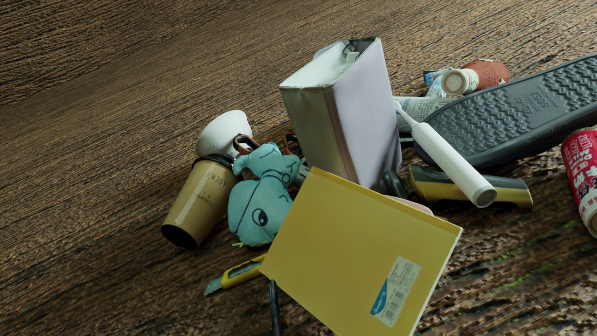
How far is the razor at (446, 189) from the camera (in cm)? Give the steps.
Opposite edges: (382, 178), (532, 199)
True span across the view ≈ 18.0 cm
Span in the image = √((532 − 382)² + (199 − 178)²) = 151 px
Focal length ≈ 430 px
Depth = focal length × true span / span in the image = 430 × 18.0 / 151 = 51.3 cm
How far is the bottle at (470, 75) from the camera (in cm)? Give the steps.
Opposite edges: (441, 86), (505, 66)
True span across the view ≈ 9.9 cm
Span in the image = √((505 − 441)² + (86 − 66)²) = 67 px
Depth = focal length × true span / span in the image = 430 × 9.9 / 67 = 63.5 cm
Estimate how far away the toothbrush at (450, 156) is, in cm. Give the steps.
Opposite edges: (393, 103), (492, 202)
True span across the view ≈ 17.2 cm
Span in the image = √((492 − 393)² + (202 − 103)²) = 140 px
Depth = focal length × true span / span in the image = 430 × 17.2 / 140 = 52.8 cm
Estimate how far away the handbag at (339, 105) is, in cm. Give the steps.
Opposite edges: (343, 39), (376, 191)
True span across the view ≈ 20.5 cm
Span in the image = √((376 − 343)² + (191 − 39)²) = 156 px
Depth = focal length × true span / span in the image = 430 × 20.5 / 156 = 56.5 cm
